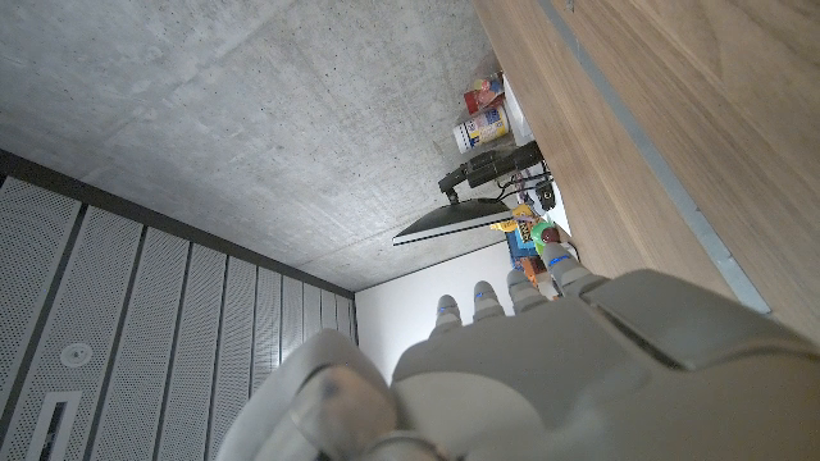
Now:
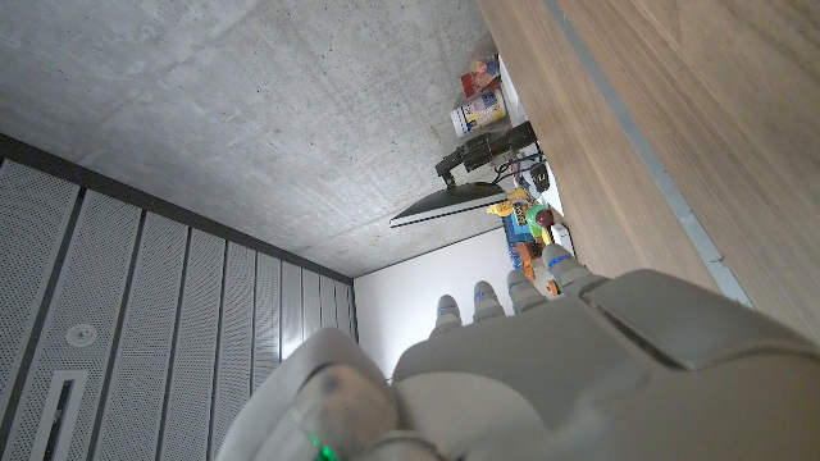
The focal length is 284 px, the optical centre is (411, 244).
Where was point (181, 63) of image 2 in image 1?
[185, 82]
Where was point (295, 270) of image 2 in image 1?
[296, 284]
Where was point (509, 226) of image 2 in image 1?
[513, 241]
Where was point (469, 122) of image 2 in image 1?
[472, 138]
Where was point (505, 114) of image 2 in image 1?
[508, 131]
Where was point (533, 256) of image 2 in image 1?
[537, 271]
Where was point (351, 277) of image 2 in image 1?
[353, 291]
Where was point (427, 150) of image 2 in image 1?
[429, 165]
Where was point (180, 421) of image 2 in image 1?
[174, 444]
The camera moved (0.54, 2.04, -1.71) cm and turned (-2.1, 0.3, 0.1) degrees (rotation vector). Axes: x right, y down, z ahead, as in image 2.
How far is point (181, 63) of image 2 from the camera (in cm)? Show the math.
Match in image 1: (185, 82)
Lens distortion: small, but non-square pixels can throw off triangulation
Depth ≈ 87.9 cm
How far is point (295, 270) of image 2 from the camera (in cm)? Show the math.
Match in image 1: (296, 284)
Lens distortion: small
Corrected for the turn = (296, 284) rotated by (2.1, -0.3, -0.1) degrees = (295, 274)
Shift in y = 274 - 270 = 4 px, too small to triangulate
Depth ≈ 204.9 cm
